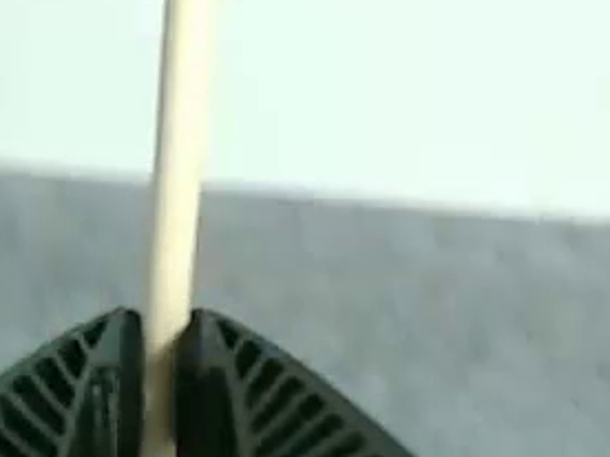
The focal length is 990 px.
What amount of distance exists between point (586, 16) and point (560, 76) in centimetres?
3.3

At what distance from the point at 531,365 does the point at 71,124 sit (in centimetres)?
24.5

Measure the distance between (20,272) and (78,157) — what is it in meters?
0.068

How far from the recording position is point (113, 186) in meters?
0.504

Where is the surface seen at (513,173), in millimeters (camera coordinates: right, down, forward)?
(106, -29, 517)

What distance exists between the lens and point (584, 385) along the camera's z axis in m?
0.474

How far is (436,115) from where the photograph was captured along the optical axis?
0.486 meters

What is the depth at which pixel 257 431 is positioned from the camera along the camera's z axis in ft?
0.348

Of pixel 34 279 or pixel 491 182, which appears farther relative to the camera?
pixel 491 182

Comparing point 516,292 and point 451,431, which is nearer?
point 451,431

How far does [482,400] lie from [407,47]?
16.2cm

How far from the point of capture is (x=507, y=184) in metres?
0.523

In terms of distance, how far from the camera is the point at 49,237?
18.69 inches

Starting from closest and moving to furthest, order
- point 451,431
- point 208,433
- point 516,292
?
point 208,433
point 451,431
point 516,292

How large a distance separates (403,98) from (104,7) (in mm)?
148

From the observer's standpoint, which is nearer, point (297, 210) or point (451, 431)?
point (451, 431)

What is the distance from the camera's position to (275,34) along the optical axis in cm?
44.4

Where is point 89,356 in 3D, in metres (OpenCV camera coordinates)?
(-0.025, 0.015, 0.116)

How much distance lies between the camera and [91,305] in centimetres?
45.1

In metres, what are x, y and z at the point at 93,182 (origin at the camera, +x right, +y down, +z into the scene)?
(-0.108, -0.024, 0.504)

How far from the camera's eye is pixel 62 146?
486 mm

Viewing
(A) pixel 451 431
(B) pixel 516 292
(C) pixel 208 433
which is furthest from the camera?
(B) pixel 516 292
